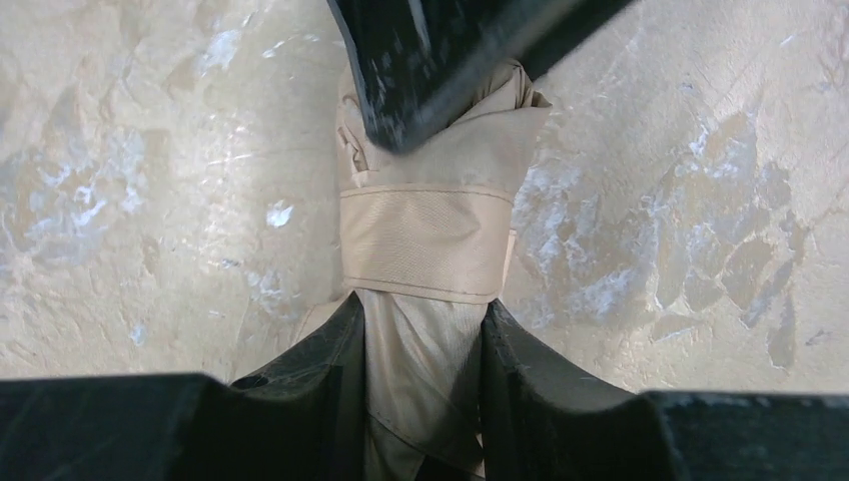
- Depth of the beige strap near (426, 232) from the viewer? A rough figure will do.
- The range from the camera to the beige strap near (426, 232) is 11cm.
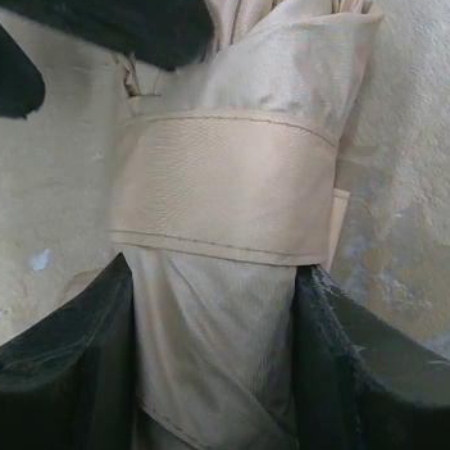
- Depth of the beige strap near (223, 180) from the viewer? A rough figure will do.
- The range from the camera to the beige strap near (223, 180) is 11cm.
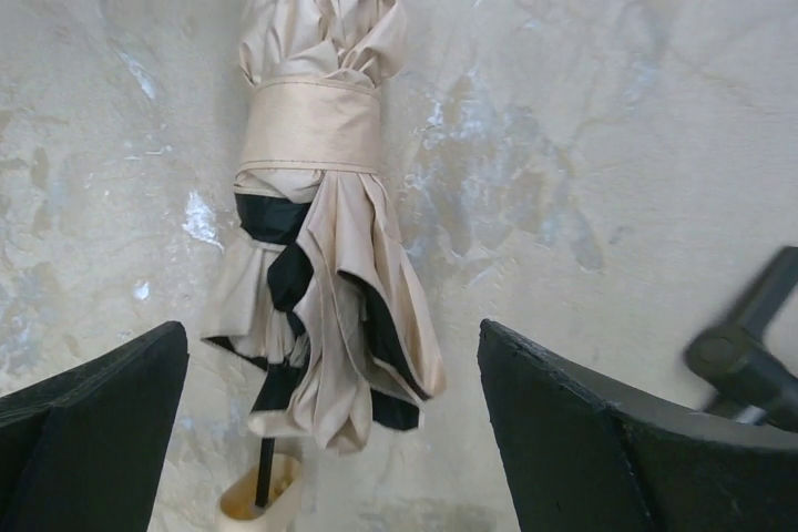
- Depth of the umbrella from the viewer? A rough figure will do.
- The range from the camera to the umbrella is 16cm.
